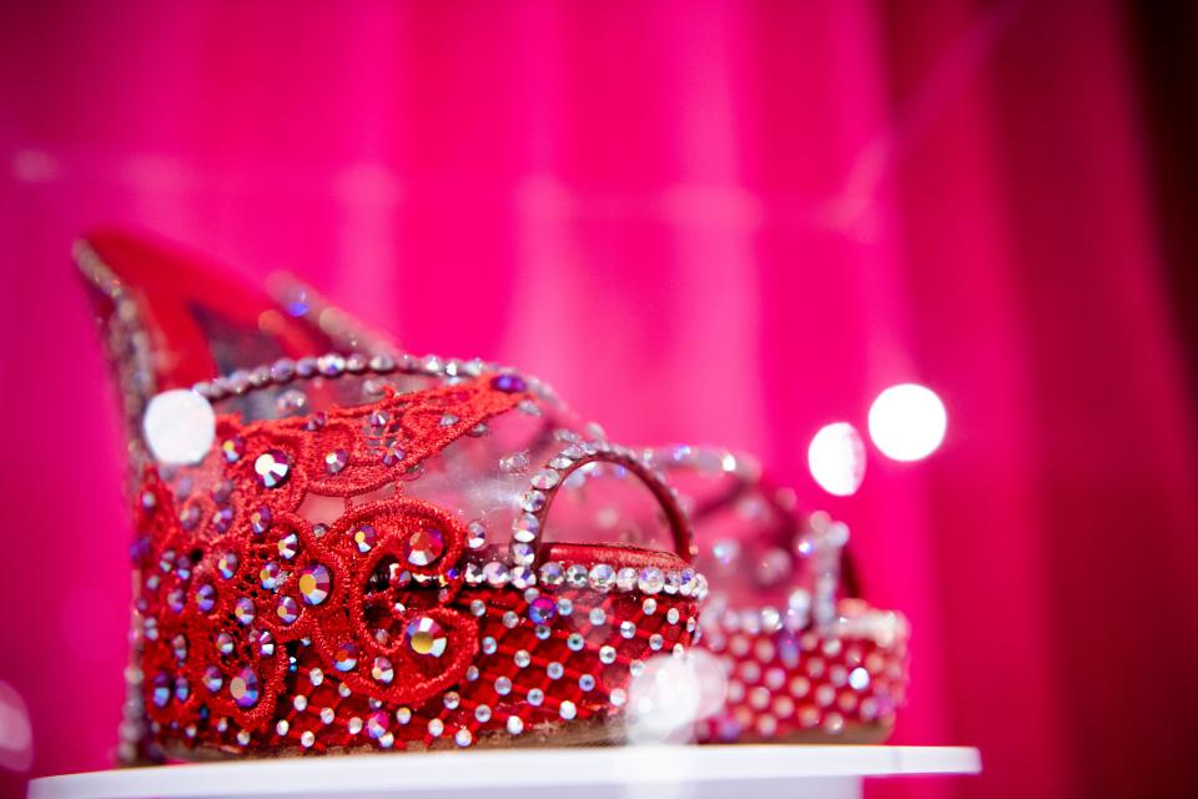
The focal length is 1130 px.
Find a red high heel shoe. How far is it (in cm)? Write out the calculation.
Location: (366, 533)
Endpoints: (126, 413), (635, 673)
Size in the image = √((635 − 126)² + (673 − 413)²) = 572 px
Physical size ≈ 16.1 cm
Distance from the camera = focal length × physical size ÷ size in the image = 1130 × 16.1 ÷ 572 = 31.8 cm
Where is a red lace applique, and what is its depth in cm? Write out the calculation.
Location: (307, 561)
Endpoints: (146, 673), (521, 396)
Size in the image = √((521 − 146)² + (673 − 396)²) = 466 px
Physical size ≈ 12.9 cm
Distance from the camera = focal length × physical size ÷ size in the image = 1130 × 12.9 ÷ 466 = 31.3 cm
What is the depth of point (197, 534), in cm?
32.4
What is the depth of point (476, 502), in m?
0.316
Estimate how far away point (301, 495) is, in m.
0.312
